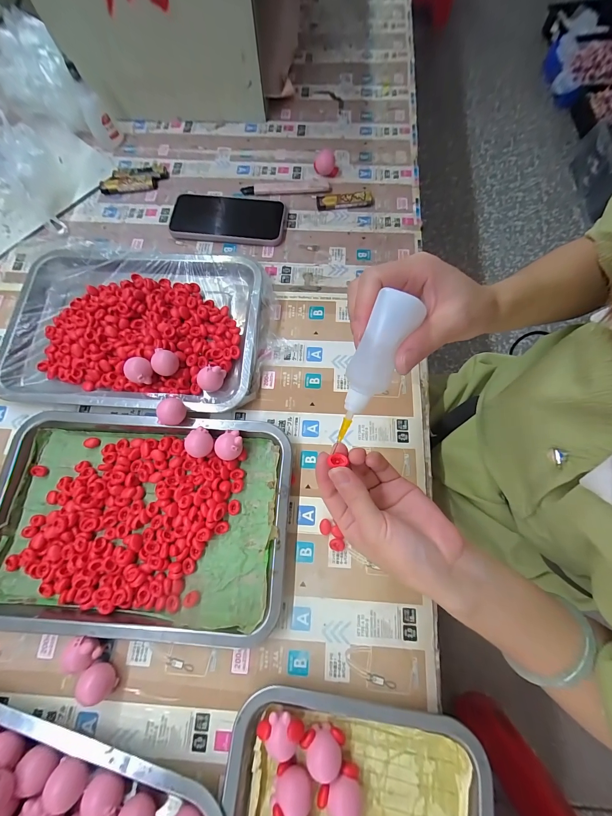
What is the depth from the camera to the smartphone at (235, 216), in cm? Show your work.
Edges: (170, 216), (285, 224)
Real size across the view ≈ 16.5 cm
Size in the image = √((285 − 170)² + (224 − 216)²) = 115 px
Focal length ≈ 300 px
Depth = focal length × real size ÷ size in the image = 300 × 16.5 ÷ 115 = 43.0 cm
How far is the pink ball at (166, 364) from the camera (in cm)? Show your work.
Edges: (150, 362), (179, 362)
Real size across the view ≈ 3.4 cm
Size in the image = 179 − 150 = 29 px
Depth = focal length × real size ÷ size in the image = 300 × 3.4 ÷ 29 = 35.2 cm
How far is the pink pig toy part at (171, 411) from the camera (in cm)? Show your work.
Edges: (156, 411), (186, 411)
Real size across the view ≈ 3.4 cm
Size in the image = 186 − 156 = 30 px
Depth = focal length × real size ÷ size in the image = 300 × 3.4 ÷ 30 = 34.0 cm
